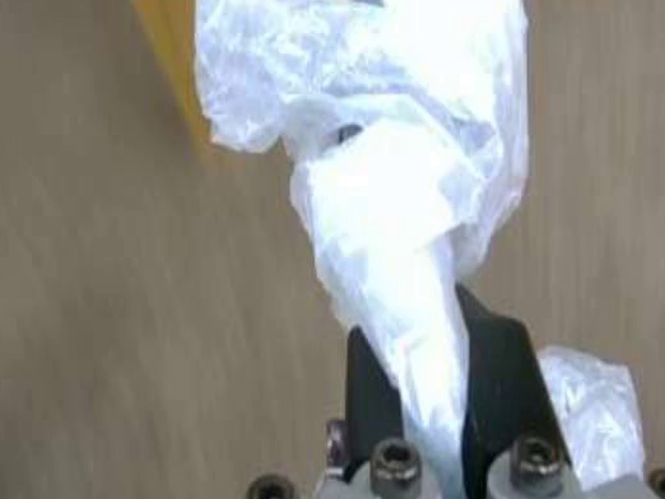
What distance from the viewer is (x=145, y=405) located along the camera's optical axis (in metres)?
0.421

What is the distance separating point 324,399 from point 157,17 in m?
0.228

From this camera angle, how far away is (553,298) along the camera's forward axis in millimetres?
371

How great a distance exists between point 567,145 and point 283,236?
0.208 meters

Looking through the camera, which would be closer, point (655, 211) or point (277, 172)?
point (655, 211)

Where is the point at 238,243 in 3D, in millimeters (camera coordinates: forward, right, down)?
(470, -70, -3)

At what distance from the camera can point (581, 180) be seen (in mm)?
409

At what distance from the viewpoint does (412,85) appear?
0.129 m

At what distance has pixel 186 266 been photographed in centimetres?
47.3

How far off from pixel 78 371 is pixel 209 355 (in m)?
0.104

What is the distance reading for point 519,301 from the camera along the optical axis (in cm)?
37.9

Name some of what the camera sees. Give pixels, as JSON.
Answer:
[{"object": "crumpled clear plastic wrapper", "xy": [381, 141]}]

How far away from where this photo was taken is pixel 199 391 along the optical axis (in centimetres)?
41.5

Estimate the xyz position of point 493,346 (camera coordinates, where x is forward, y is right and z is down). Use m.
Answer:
(0.119, 0.032, 0.014)

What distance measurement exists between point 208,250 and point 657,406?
1.042ft

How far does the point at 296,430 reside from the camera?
0.380 metres

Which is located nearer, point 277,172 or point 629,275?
point 629,275
